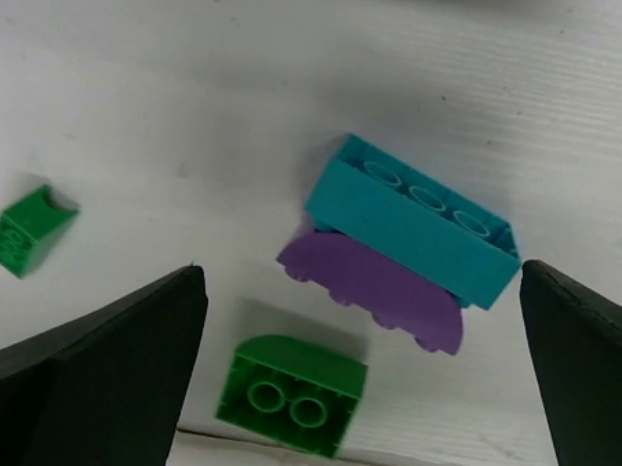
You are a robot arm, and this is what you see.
Q1. Compared to 2 inches, is the green two-stud lego seen at column 31, row 226 wider? (yes/no)
A1. no

Q2. Depth of the green two-stud lego seen at column 31, row 226 from the viewer?
A2. 7.3 inches

